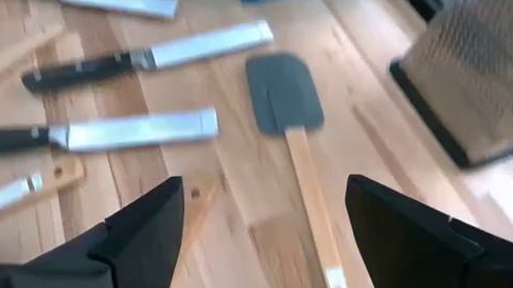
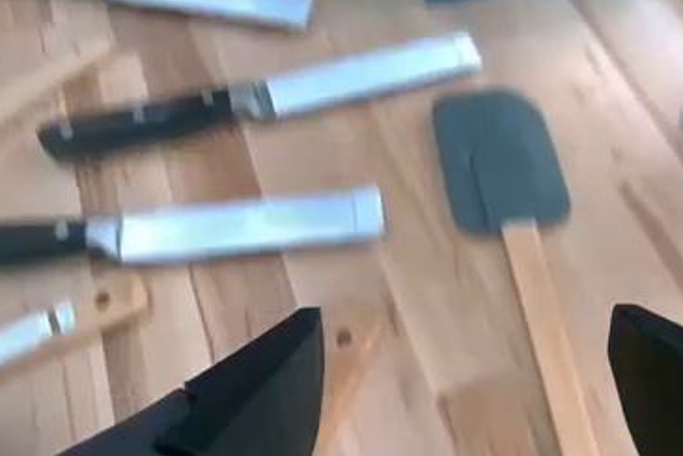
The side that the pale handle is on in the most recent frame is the left.
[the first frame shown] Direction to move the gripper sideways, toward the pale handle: left.
